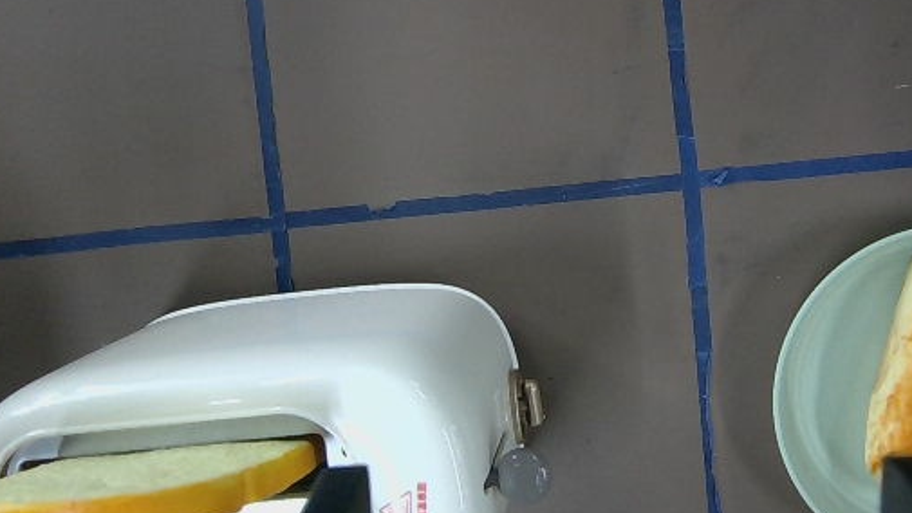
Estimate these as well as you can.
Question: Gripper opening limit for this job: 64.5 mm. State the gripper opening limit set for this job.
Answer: 64.5 mm

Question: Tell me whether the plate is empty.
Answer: No, it isn't.

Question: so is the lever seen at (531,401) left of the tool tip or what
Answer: yes

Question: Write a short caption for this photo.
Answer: A white toaster holding a slice of bread and a pale green plate sit on a grey surface marked with blue tape.

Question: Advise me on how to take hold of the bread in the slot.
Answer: Grip it gently so it isn't crushed, and lift it straight out, keeping clear of surfaces that may be hot.

